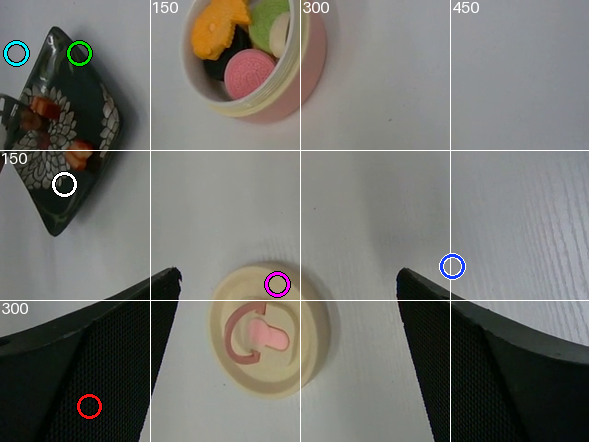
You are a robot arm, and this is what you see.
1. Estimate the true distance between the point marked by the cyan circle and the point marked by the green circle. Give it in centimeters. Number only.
19.8
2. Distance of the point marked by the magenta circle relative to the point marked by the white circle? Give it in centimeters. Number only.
33.3
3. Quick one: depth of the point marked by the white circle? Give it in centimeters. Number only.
45.5
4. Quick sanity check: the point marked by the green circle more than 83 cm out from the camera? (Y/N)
N
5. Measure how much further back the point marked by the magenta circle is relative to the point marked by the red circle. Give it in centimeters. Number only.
21.8
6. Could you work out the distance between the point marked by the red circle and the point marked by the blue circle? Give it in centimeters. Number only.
23.3
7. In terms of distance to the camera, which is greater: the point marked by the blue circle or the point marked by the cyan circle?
point marked by the cyan circle
